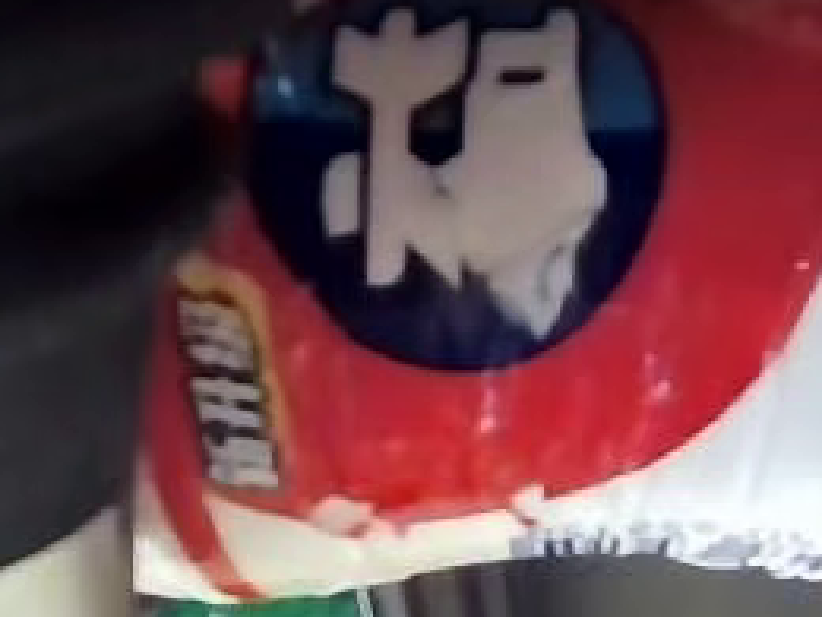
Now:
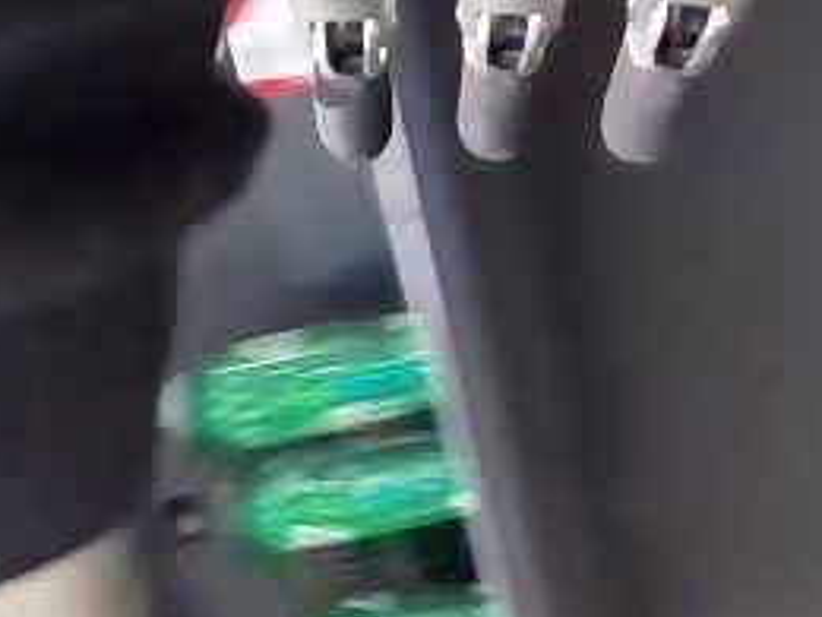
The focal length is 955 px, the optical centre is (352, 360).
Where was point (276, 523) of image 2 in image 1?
hidden
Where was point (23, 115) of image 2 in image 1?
on the gripper
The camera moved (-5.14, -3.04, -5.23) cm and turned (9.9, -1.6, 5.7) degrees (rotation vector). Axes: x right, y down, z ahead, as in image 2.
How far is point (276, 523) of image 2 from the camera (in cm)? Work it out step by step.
Same point in image 1: hidden, so can't triangulate
Estimated depth ~ 55.3 cm
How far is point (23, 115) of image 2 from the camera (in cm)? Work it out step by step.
Same point in image 1: it moves with the camera, so can't triangulate
Estimated depth ~ 5.5 cm
